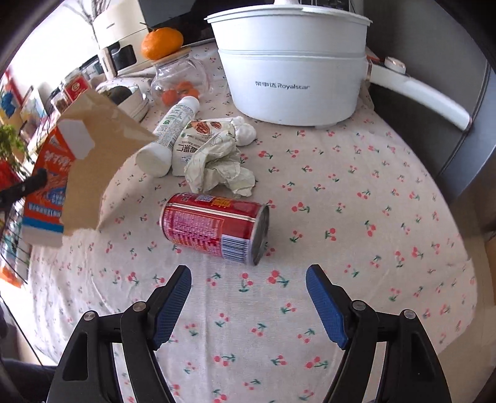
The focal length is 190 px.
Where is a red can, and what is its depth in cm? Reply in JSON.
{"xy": [214, 228], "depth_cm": 13.7}
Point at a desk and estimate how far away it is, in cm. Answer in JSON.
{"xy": [356, 217], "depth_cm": 17.2}
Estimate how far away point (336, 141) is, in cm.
22.6
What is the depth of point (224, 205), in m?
0.142
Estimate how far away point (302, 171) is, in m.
0.209
